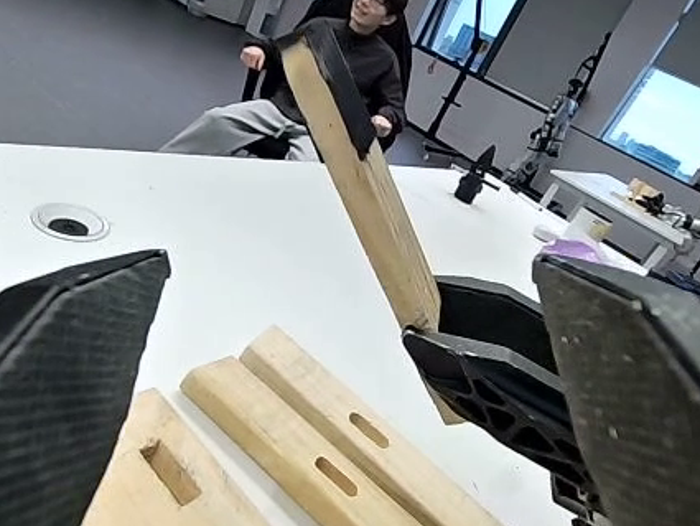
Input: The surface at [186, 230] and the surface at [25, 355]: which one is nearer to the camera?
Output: The surface at [25, 355]
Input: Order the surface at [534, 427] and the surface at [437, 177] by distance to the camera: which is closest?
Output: The surface at [534, 427]
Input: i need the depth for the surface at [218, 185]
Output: 61.4 centimetres
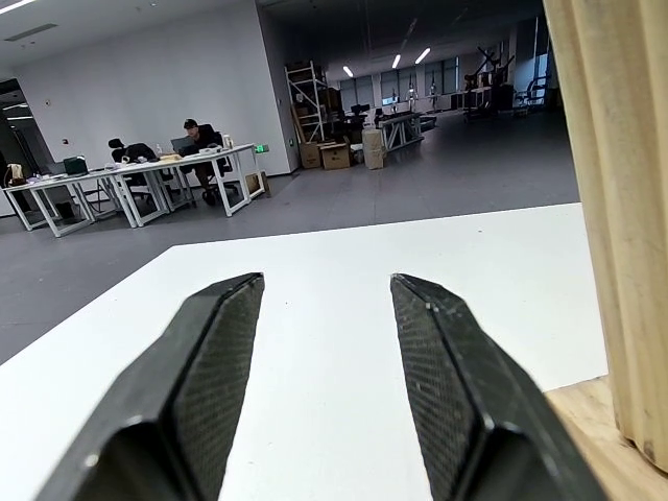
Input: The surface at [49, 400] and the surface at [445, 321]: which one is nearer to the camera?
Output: The surface at [445, 321]
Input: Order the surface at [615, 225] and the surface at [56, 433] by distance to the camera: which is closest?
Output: The surface at [615, 225]
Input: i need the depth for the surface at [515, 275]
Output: 33.7 centimetres
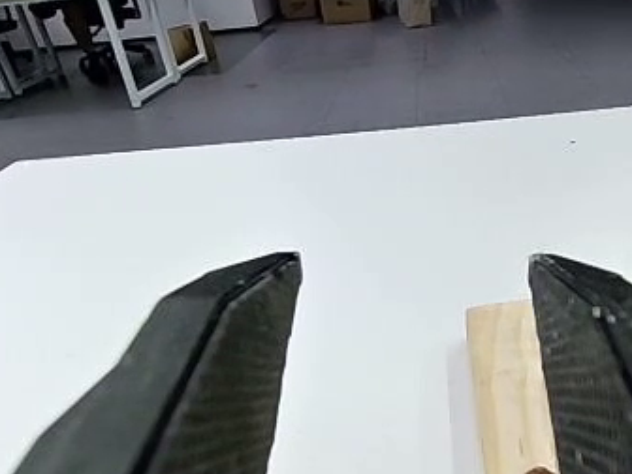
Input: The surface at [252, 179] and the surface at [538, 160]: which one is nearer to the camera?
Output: The surface at [538, 160]
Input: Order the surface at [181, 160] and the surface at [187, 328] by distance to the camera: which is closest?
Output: The surface at [187, 328]
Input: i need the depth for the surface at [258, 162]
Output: 53.0 centimetres
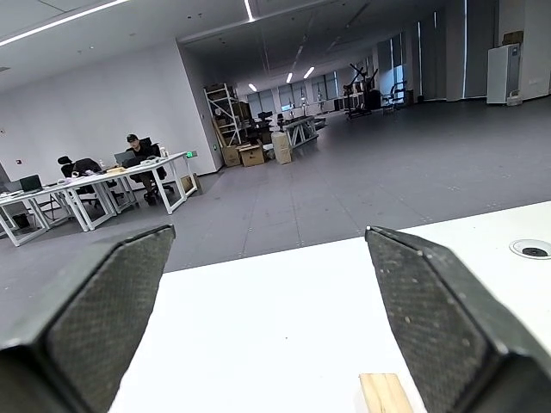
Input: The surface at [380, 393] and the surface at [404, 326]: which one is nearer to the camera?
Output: The surface at [404, 326]
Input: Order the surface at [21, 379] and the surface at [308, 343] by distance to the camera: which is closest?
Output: The surface at [21, 379]
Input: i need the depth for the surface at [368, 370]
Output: 29.4 centimetres
